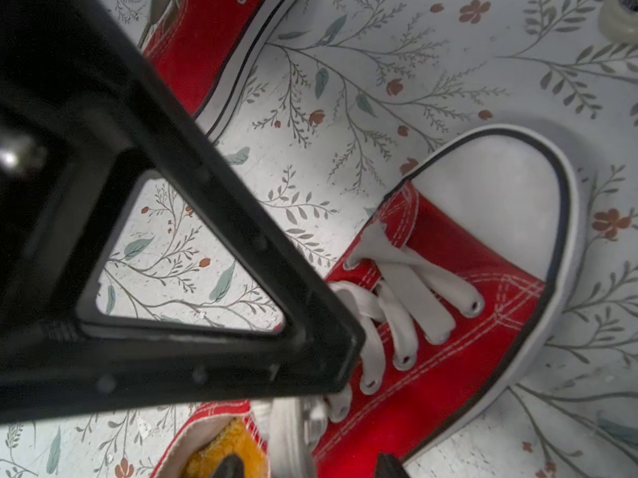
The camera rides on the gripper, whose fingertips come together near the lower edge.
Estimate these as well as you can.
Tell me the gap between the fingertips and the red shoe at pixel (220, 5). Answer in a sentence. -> Right now, the red shoe at pixel (220, 5) is 10.5 inches from the gripper tips.
